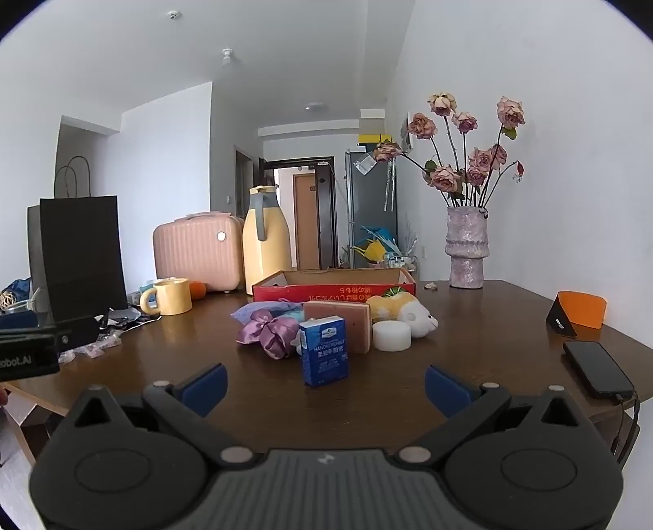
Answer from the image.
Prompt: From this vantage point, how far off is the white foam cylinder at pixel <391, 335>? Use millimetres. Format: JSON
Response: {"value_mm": 441}

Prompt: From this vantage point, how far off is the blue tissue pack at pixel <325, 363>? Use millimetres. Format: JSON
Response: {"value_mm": 354}

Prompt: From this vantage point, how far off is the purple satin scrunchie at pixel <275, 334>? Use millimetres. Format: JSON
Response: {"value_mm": 430}

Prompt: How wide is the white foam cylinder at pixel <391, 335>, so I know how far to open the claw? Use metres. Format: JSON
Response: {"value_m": 0.06}

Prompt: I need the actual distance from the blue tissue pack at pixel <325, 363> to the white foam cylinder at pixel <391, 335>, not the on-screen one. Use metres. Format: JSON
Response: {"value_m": 0.13}

